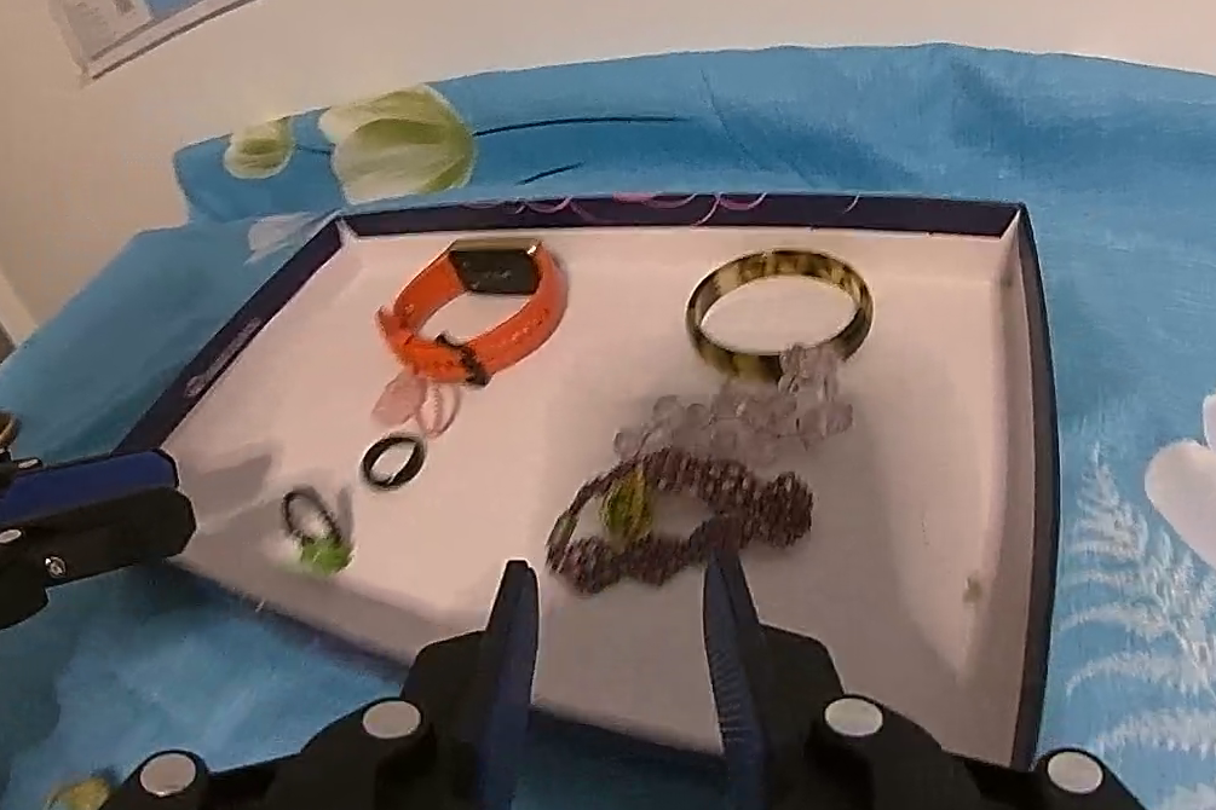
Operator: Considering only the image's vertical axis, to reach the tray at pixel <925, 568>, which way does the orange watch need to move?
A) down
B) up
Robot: A
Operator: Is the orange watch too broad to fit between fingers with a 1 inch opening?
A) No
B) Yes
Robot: B
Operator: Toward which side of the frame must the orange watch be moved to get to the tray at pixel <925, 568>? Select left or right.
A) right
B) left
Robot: A
